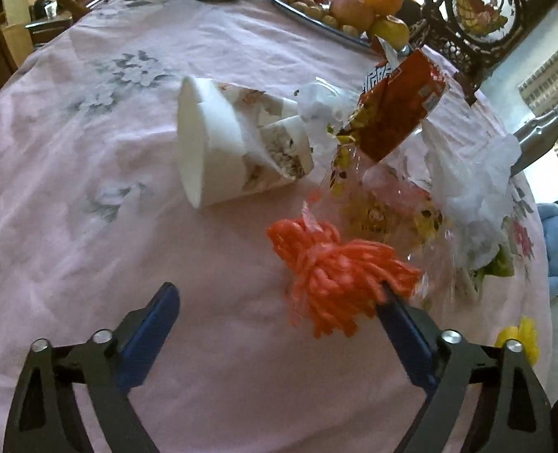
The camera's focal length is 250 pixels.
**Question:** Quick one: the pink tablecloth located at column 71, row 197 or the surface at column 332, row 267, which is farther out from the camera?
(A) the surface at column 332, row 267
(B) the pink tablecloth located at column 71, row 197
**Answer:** (B)

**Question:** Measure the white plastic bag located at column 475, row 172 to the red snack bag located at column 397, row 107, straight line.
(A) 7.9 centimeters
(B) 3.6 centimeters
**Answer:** (A)

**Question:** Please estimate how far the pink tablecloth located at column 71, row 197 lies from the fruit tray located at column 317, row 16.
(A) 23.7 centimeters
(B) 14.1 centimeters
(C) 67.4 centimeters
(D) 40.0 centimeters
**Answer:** (D)

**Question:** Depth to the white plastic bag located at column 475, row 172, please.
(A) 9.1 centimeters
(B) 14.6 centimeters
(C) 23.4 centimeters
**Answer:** (B)

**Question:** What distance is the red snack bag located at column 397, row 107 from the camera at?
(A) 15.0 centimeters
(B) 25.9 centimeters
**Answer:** (A)

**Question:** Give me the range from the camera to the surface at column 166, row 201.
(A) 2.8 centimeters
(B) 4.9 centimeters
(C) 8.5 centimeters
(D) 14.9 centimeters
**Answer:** (D)

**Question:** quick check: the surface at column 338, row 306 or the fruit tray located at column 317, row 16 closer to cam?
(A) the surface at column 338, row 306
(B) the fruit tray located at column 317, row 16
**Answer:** (A)

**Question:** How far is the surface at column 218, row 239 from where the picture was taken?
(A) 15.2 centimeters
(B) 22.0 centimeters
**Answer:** (A)

